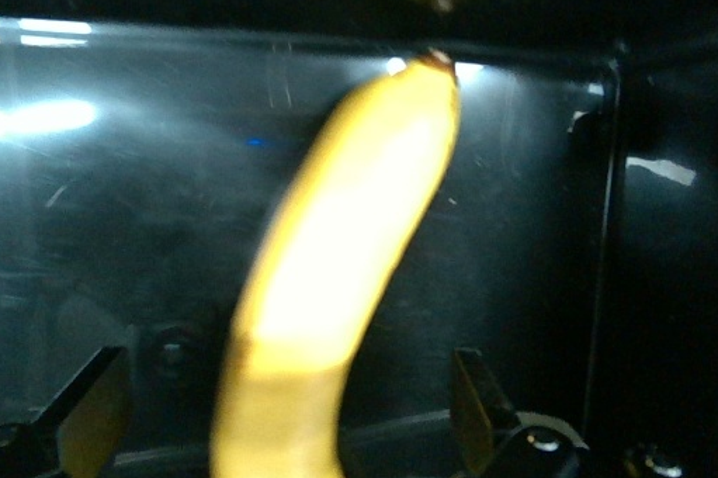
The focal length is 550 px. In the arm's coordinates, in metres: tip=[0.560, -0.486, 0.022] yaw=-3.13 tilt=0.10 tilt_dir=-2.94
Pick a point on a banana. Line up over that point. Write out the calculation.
Banana: at (356, 201)
Going straight down, the gripper lands at: (290, 379)
Offset right in the picture ≈ 0.019 m
Offset up in the picture ≈ 0.055 m
Picture right, in the arm's axes = (cos(yaw), sin(yaw)) = (cos(-3.13), sin(-3.13)) = (-1.000, -0.012)
Picture up, in the arm's axes = (-sin(yaw), cos(yaw)) = (0.012, -1.000)
Move = offset right * picture right + offset up * picture up = 0.019 * (-1.000, -0.012) + 0.055 * (0.012, -1.000) = (-0.018, -0.055) m
New position = tip + move = (0.560, -0.486) + (-0.018, -0.055) = (0.542, -0.541) m
Distance to move = sqrt((-0.018)^2 + (-0.055)^2) = 0.058 m
Lined up before moving (within 0.02 m)? 0.058 >= 0.02, so no
